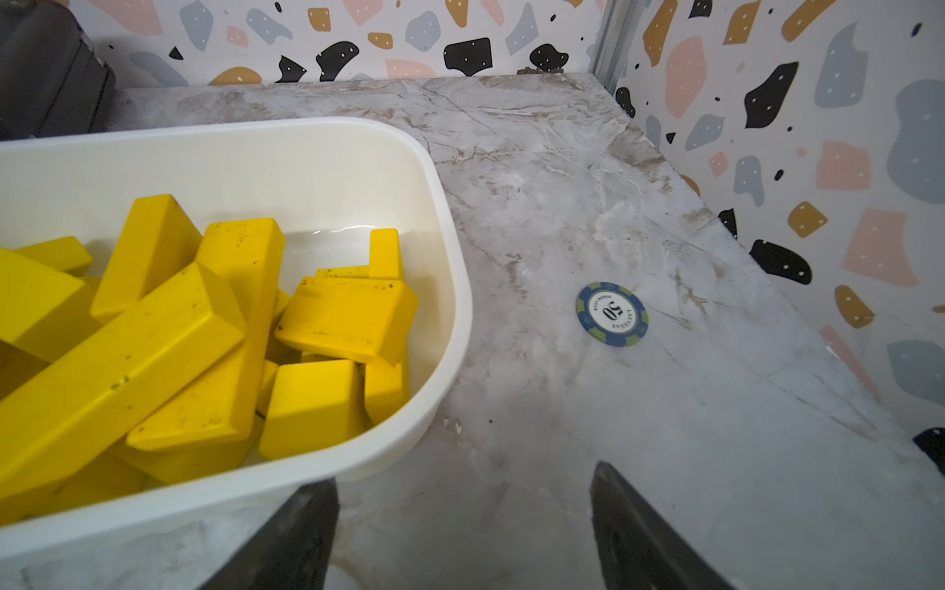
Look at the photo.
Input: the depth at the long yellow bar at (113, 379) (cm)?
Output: ~9.3 cm
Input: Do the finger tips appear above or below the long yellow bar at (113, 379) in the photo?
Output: below
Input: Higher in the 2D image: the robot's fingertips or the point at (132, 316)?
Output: the point at (132, 316)
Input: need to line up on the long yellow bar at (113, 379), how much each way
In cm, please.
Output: left by 10.0 cm, up by 2.6 cm
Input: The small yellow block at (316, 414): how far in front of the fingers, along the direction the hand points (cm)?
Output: ~2.6 cm
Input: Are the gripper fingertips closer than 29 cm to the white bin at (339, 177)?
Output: yes
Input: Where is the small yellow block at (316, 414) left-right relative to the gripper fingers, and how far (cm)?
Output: left by 5.5 cm
